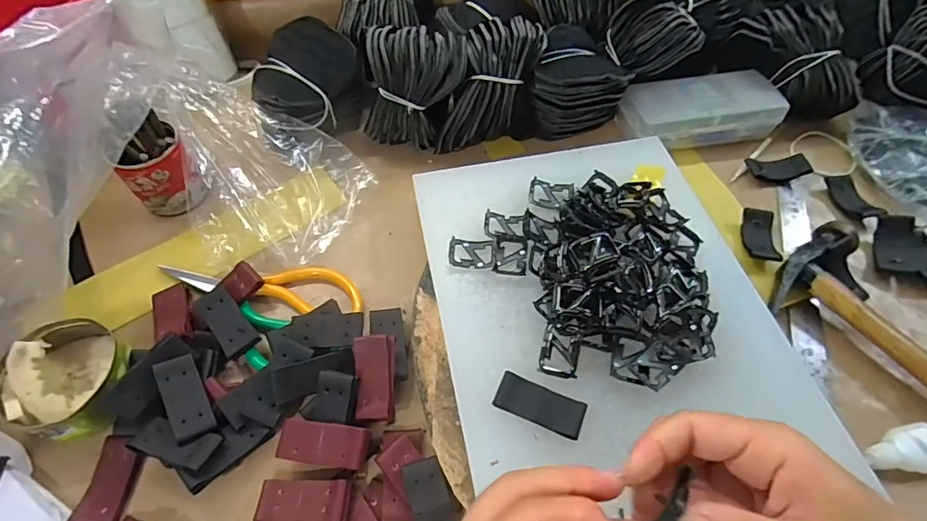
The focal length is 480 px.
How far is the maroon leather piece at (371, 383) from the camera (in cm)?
35.5
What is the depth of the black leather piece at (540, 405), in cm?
33.0
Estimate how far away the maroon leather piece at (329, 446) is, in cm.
33.5
